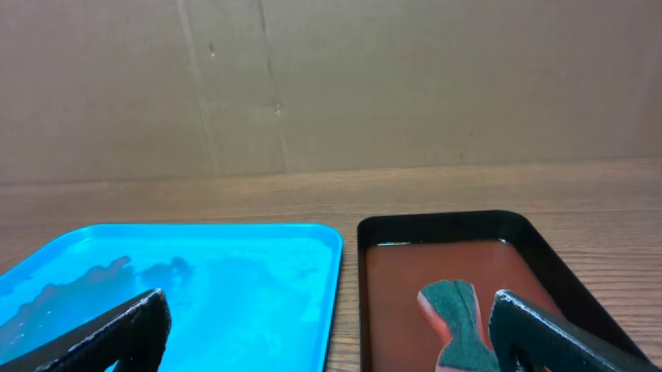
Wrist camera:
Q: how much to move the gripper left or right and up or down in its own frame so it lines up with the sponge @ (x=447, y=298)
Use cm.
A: Right by 10.3 centimeters / down by 14.1 centimeters
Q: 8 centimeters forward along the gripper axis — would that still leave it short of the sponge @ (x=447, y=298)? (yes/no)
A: Yes
